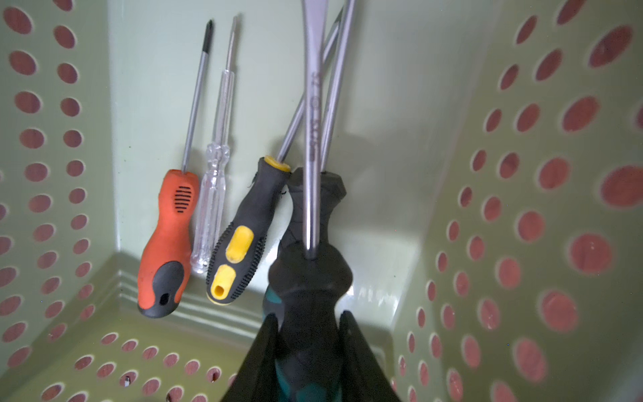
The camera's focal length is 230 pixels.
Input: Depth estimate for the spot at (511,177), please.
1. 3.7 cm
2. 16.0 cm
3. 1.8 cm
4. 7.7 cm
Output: 4
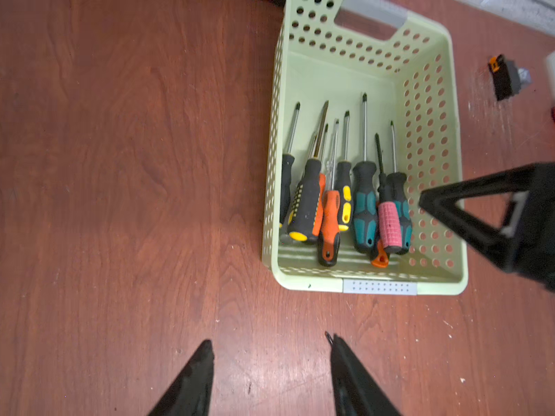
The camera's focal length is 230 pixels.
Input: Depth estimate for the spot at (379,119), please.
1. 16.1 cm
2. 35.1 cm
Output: 2
